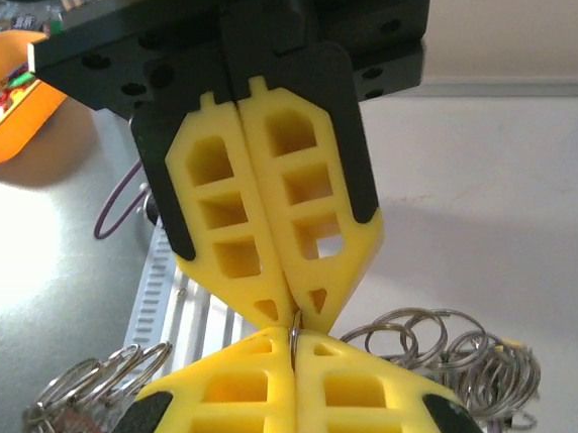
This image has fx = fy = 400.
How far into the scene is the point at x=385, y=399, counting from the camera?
6.7 cm, roughly.
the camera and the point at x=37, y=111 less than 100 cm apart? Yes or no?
Yes.
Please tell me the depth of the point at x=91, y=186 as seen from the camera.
I'd estimate 55.4 cm.
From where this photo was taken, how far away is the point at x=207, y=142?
That's 9.0 cm.
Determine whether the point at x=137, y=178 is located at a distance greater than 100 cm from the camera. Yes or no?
No.
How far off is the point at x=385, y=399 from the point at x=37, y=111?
roughly 68.6 cm
